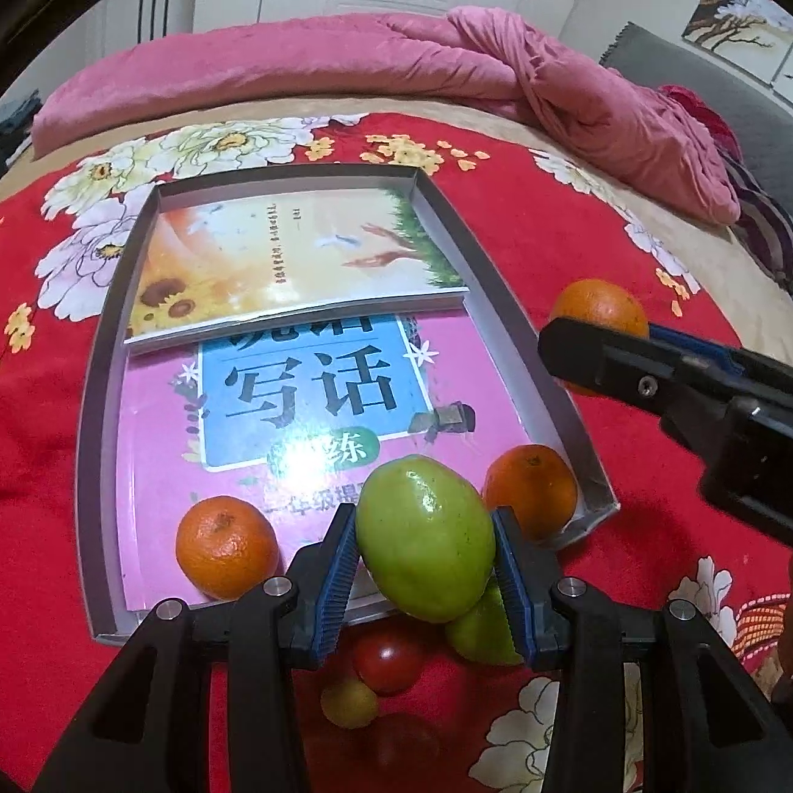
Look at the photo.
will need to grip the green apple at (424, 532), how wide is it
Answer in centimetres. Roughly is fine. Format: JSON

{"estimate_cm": 4}

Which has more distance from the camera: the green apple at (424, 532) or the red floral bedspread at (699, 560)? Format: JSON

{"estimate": "red floral bedspread"}

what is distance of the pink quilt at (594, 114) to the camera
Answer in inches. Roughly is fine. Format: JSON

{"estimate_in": 16}

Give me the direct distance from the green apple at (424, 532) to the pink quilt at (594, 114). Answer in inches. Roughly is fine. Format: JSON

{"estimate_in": 26}

